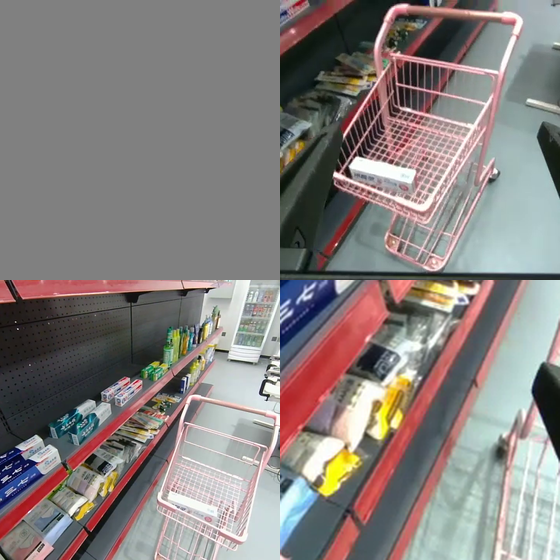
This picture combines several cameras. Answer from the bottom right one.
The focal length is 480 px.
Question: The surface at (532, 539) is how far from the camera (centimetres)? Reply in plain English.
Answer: From where the picture was taken, the surface at (532, 539) is about 137.5 centimetres away.

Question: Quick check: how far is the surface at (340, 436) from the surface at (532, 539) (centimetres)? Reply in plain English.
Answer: The straight-line distance between the surface at (340, 436) and the surface at (532, 539) is 75.4 centimetres.

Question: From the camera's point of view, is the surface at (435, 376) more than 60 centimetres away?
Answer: yes

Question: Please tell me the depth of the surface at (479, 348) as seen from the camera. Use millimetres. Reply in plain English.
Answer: The surface at (479, 348) appears at a camera distance of 1660 millimetres.

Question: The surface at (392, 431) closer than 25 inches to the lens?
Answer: no

